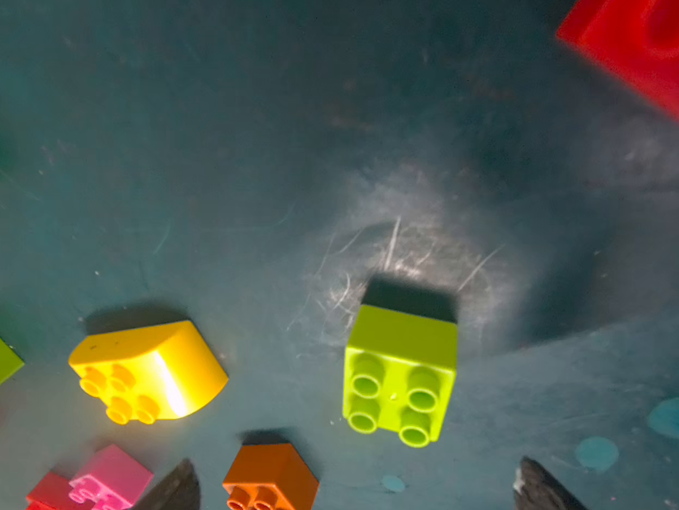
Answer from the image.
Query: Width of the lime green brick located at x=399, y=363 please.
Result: 3.1 centimetres
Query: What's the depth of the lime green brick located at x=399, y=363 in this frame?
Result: 10.1 centimetres
